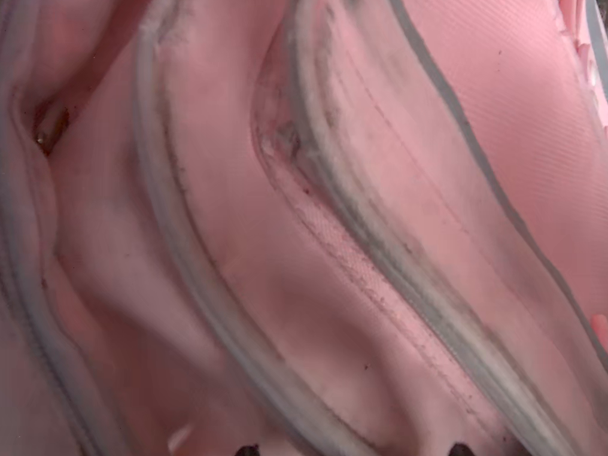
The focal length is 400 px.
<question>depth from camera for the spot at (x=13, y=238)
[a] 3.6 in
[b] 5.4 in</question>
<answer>[a] 3.6 in</answer>
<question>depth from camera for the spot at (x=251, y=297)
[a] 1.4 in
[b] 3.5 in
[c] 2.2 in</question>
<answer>[b] 3.5 in</answer>
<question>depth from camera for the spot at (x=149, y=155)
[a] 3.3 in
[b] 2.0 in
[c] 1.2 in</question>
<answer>[a] 3.3 in</answer>
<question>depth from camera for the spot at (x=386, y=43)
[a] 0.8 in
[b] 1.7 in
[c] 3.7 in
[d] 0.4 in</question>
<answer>[c] 3.7 in</answer>
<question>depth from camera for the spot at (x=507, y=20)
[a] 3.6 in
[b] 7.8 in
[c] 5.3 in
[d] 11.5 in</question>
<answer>[c] 5.3 in</answer>
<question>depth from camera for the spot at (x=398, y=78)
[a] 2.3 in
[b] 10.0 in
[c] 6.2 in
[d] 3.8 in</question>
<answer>[d] 3.8 in</answer>
